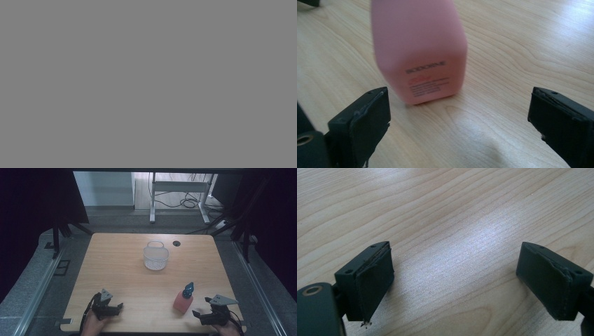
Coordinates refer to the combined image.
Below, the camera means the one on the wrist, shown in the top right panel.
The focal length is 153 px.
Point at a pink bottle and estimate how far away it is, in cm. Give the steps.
Position in the image: (419, 52)
Edges: (374, 52), (466, 52)
Apparent size = 466 - 374 = 92 px
True size ~ 6.5 cm
Distance = focal length * true size / apparent size = 153 * 6.5 / 92 = 10.8 cm
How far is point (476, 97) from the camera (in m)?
0.164
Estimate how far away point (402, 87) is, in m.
0.125
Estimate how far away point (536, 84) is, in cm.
16.8
